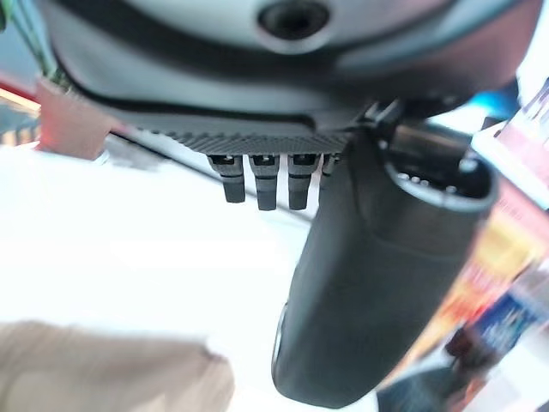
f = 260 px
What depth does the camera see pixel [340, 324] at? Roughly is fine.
84 millimeters.
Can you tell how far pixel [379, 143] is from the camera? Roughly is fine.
60 millimeters.
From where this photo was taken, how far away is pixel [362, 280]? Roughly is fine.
74 millimeters.
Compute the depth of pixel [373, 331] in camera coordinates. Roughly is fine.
82 millimeters.
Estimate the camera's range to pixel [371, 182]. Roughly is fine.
60 millimeters.
